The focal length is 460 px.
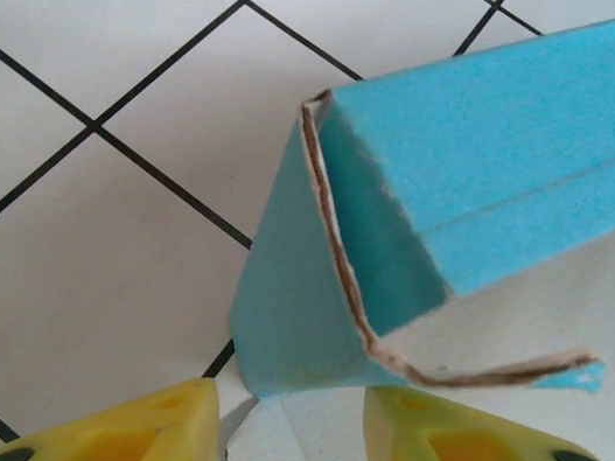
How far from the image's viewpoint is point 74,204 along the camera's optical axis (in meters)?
0.17

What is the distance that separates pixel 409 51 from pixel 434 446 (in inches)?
8.27

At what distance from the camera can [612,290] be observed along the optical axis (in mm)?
207

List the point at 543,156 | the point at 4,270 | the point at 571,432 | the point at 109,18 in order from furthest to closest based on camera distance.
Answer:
1. the point at 109,18
2. the point at 571,432
3. the point at 4,270
4. the point at 543,156

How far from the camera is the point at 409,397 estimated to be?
0.269 feet

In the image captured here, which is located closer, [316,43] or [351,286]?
[351,286]

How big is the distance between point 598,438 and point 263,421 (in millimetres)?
129

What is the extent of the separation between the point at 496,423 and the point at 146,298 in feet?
0.42

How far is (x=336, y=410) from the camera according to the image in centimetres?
16.4

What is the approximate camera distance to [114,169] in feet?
0.59

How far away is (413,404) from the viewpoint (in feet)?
0.26

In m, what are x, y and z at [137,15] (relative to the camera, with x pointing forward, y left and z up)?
(0.210, 0.079, 0.100)

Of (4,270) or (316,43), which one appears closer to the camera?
(4,270)

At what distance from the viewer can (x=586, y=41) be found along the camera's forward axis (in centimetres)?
6.7

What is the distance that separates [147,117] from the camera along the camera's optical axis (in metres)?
0.19

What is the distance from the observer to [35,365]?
0.15 meters

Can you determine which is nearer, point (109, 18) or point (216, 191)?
point (216, 191)

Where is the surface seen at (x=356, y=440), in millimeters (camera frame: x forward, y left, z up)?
(161, -17, -74)

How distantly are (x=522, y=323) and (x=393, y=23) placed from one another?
0.522 feet

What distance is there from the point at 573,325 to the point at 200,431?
175 millimetres

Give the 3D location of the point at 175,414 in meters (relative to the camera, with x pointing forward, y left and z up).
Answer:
(0.074, 0.022, -0.030)

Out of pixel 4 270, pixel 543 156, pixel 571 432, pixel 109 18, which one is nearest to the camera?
pixel 543 156

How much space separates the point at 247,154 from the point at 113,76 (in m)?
0.07
